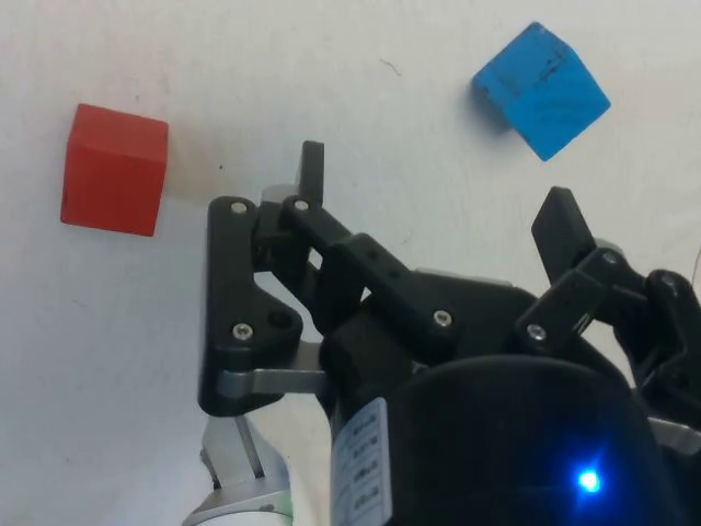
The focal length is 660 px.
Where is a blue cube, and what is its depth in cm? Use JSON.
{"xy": [540, 90], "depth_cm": 37.1}
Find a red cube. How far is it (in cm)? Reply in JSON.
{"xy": [114, 169], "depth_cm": 35.0}
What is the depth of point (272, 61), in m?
0.38
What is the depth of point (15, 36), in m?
0.35
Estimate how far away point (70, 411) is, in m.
0.51
